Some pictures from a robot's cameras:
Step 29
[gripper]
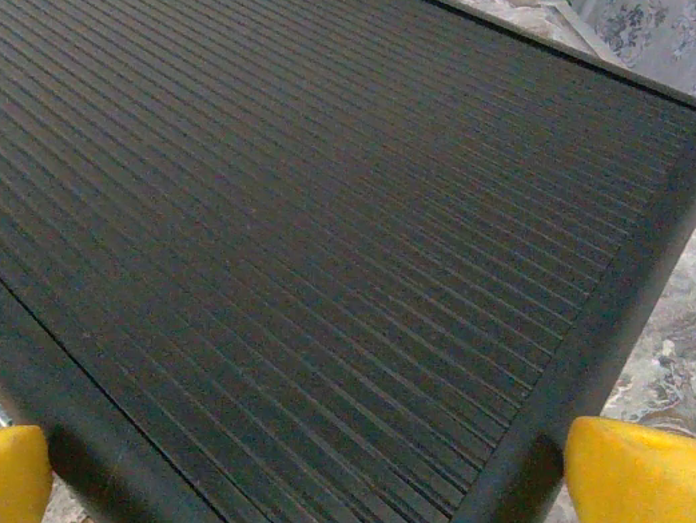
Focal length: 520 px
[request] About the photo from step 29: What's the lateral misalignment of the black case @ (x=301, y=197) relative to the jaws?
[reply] 0.1 centimeters left
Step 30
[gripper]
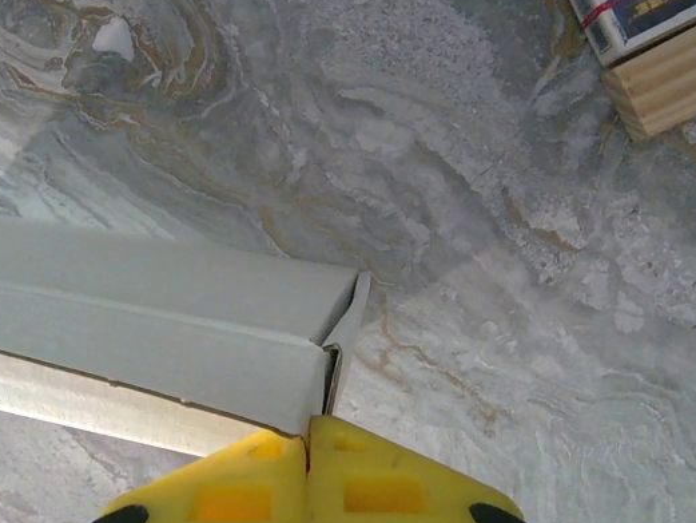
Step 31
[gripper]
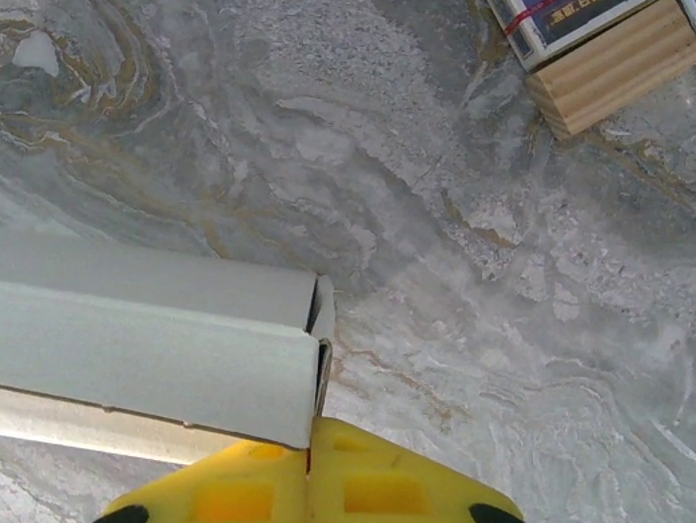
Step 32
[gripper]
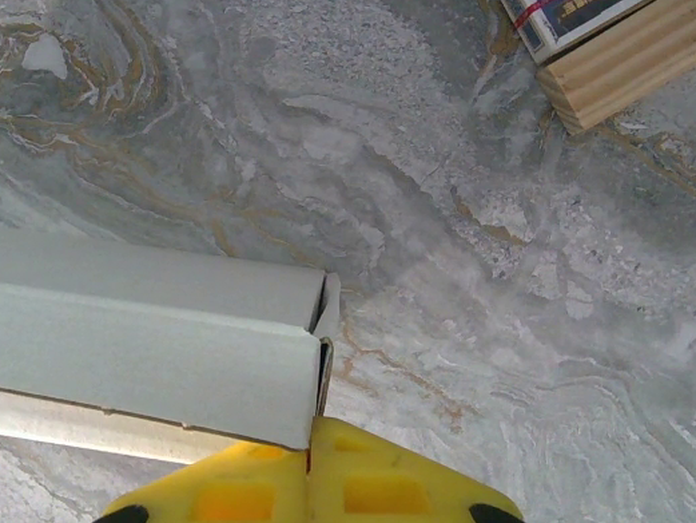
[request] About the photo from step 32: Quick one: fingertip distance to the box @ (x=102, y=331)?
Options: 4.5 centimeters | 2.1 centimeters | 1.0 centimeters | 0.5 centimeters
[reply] 4.5 centimeters
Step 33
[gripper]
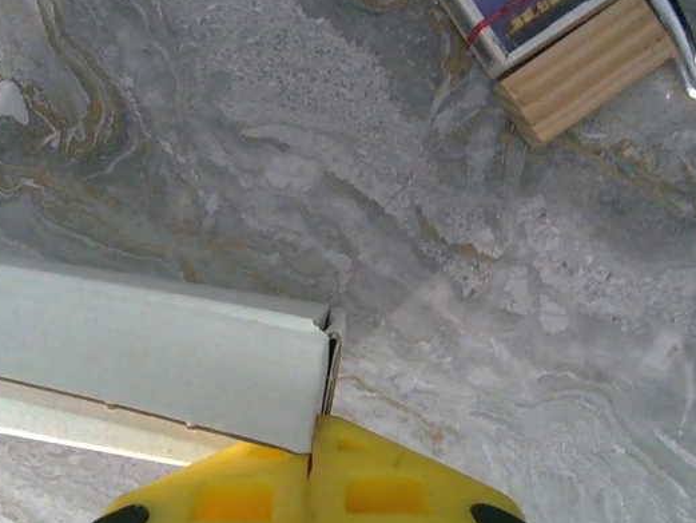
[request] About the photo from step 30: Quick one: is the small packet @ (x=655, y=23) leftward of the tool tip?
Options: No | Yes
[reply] No
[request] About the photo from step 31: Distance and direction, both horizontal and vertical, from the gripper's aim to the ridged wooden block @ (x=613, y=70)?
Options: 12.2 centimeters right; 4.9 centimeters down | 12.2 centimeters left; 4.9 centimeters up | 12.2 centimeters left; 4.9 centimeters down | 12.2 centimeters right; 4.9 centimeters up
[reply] 12.2 centimeters right; 4.9 centimeters up
